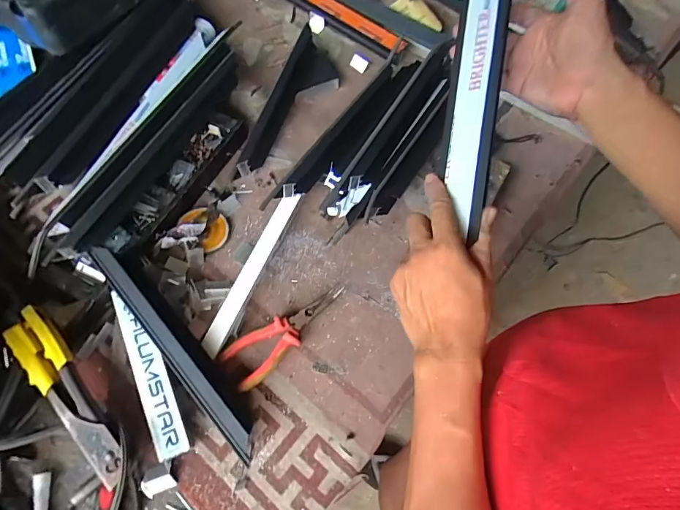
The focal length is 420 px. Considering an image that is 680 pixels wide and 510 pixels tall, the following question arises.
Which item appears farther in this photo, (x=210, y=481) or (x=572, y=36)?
(x=210, y=481)

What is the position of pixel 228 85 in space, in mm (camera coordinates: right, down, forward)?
(-199, -304, 751)

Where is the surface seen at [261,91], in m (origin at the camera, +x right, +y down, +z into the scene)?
(-0.144, -0.299, 0.768)

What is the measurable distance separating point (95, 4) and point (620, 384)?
0.88 metres

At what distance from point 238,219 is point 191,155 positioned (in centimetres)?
14.4

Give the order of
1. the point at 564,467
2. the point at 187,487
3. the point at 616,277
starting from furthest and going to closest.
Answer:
the point at 616,277 → the point at 187,487 → the point at 564,467

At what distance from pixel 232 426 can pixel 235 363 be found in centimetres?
8.9

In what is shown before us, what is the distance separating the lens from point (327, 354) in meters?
0.61

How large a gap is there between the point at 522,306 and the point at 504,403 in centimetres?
110.0

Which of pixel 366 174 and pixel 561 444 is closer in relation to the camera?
pixel 561 444

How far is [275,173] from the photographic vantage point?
72.3 centimetres

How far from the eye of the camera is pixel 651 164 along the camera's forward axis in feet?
1.26

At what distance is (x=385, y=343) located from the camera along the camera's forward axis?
60.9 cm

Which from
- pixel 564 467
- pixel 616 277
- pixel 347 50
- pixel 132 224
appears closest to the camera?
pixel 564 467

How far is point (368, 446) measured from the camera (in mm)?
554

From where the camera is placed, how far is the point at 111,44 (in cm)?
72.0

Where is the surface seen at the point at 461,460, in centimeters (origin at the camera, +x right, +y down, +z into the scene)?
(8.9, 15.1, 30.7)

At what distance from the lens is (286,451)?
1.801 feet

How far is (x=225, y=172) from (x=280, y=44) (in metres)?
0.31

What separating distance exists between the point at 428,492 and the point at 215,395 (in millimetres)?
319

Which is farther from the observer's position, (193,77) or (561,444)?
(193,77)

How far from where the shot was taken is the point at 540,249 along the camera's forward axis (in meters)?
1.41

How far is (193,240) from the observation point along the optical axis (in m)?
0.63
